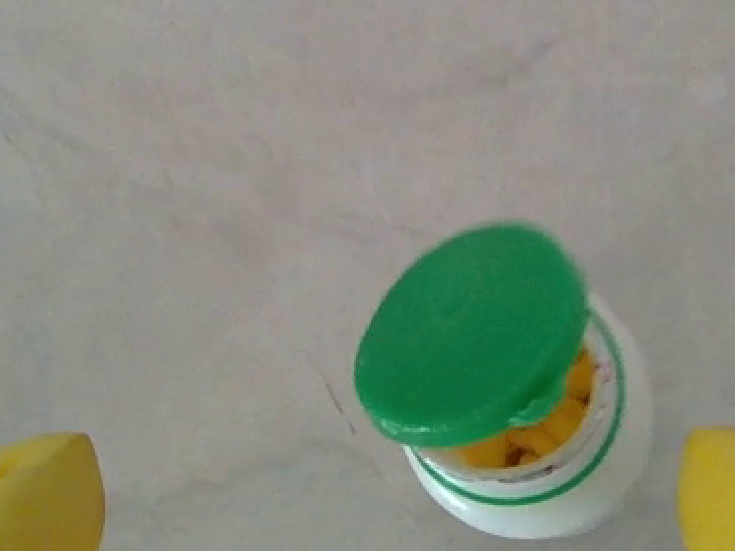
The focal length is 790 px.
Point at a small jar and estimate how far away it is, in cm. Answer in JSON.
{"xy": [506, 379], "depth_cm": 11.0}
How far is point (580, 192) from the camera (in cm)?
24.9
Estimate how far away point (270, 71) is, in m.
0.305
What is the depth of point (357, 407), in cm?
24.3
